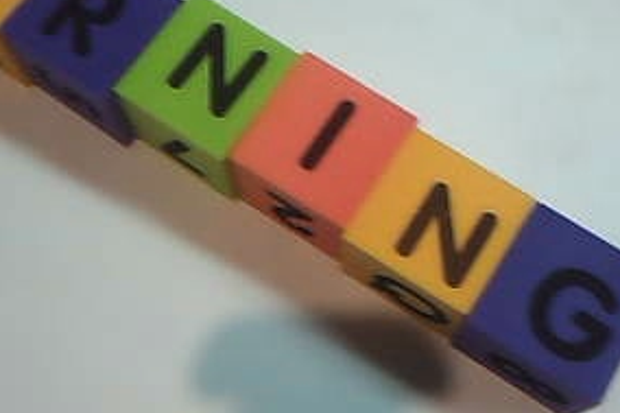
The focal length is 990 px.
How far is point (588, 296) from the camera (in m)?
0.338
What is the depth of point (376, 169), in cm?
35.4
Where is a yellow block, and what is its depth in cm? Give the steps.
Pixel: (431, 234)
Edges: (391, 297), (475, 163)
Span in the image = √((475 - 391)² + (297 - 163)²) = 158 px
Actual span ≈ 5.8 cm
Distance = focal length · actual span / span in the image = 990 · 5.8 / 158 = 36.3 cm
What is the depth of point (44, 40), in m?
0.370
